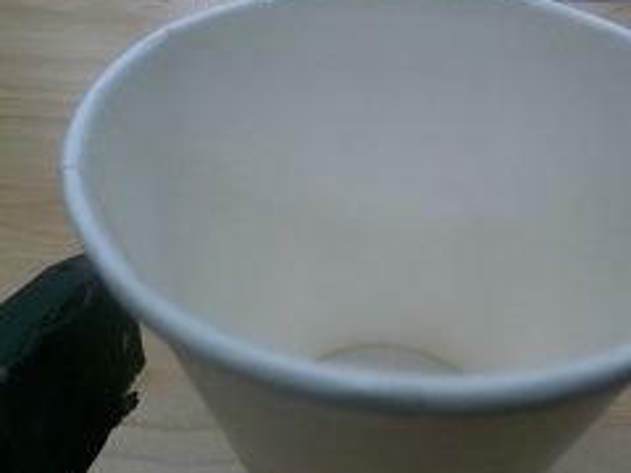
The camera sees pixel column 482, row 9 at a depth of 9 centimetres.
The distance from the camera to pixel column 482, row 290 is 12 centimetres.
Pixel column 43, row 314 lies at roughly 7 centimetres from the camera.
